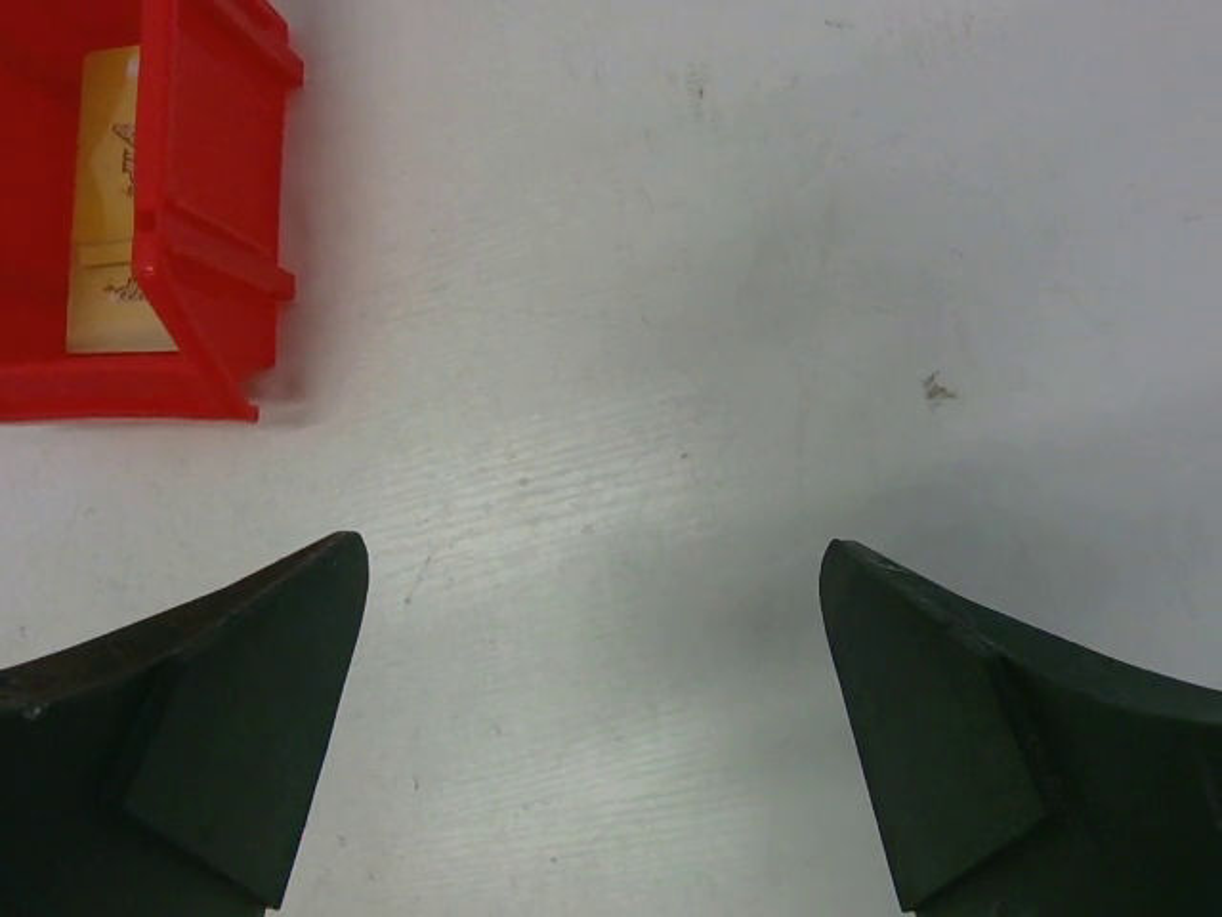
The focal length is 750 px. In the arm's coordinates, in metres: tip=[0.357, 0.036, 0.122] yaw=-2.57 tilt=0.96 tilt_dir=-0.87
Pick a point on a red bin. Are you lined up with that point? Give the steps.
Red bin: at (218, 77)
Spot straight below the gripper: (659, 534)
Gap right in the image ≈ -0.145 m
Gap up in the image ≈ 0.156 m
Image right, in the arm's axes = (cos(yaw), sin(yaw)) = (cos(-2.57), sin(-2.57)) = (-0.841, -0.541)
Image up, in the arm's axes = (-sin(yaw), cos(yaw)) = (0.541, -0.841)
Move = gap right × image right + gap up × image up = -0.145 × (-0.841, -0.541) + 0.156 × (0.541, -0.841) = (0.206, -0.053) m
Target = tip + move = (0.357, 0.036) + (0.206, -0.053) = (0.563, -0.017) m
Distance to move = √(0.206² + (-0.053)²) = 0.213 m
Lined up (within 0.02 m)? 0.213 ≥ 0.02, so no
